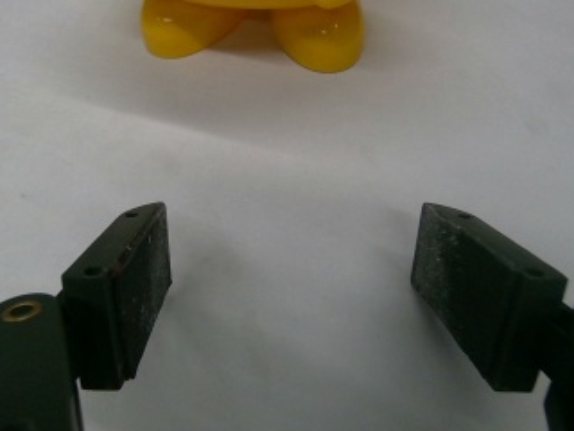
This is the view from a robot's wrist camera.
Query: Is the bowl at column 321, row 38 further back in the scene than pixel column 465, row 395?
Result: Yes.
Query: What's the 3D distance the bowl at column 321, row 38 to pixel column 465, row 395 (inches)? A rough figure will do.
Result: Approximately 5 in.
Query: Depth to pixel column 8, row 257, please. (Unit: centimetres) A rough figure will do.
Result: Approximately 11 cm.
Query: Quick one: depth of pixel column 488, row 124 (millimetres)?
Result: Approximately 137 mm.
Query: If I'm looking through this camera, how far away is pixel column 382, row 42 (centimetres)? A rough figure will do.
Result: Approximately 16 cm.
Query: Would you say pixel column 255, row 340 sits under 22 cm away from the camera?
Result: Yes.
